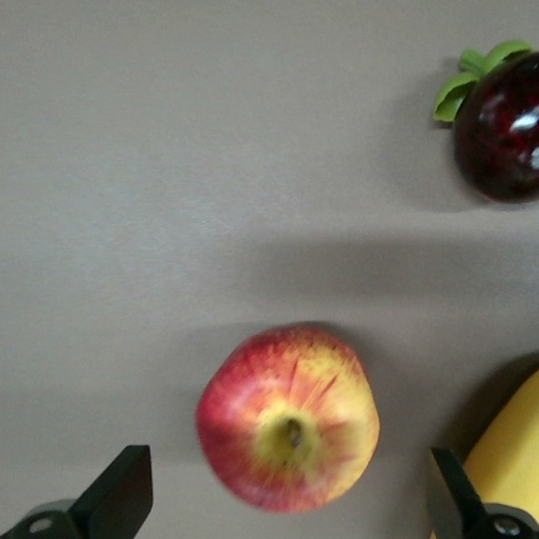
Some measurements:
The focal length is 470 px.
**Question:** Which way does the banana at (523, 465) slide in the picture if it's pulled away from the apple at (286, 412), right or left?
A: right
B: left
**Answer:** A

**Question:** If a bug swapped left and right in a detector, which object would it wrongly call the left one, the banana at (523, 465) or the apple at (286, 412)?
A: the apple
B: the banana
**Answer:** B

